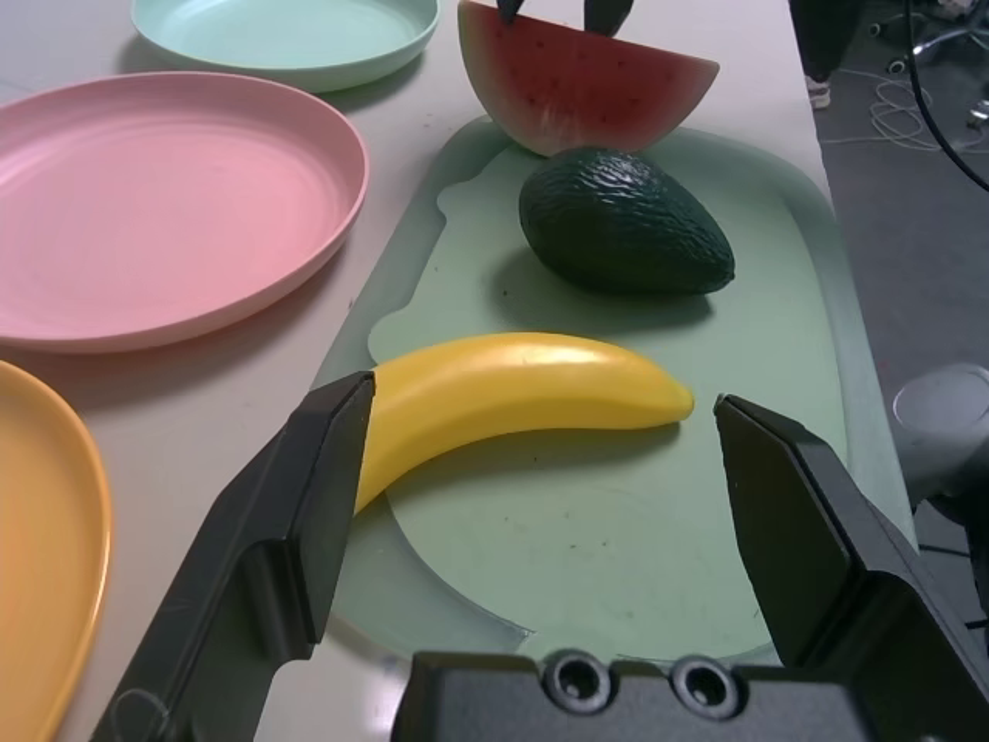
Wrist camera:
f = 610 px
(1) If the gripper were directly over the avocado but should be over the banana, which way should it shift to correct the error, right or left?
Solution: left
(2) Scanning the photo from top to bottom, do you reach the banana before the avocado?
Solution: no
(3) Suppose a caption reads 'the banana appears on the right side of the avocado'. Is the caption in error?
Solution: yes
